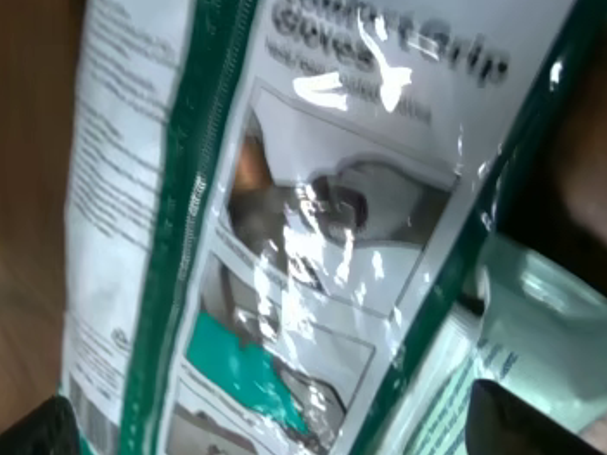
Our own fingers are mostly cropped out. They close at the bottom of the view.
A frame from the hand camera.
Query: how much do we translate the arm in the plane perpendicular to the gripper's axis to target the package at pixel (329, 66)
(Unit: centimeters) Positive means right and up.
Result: (1.5, 5.4)
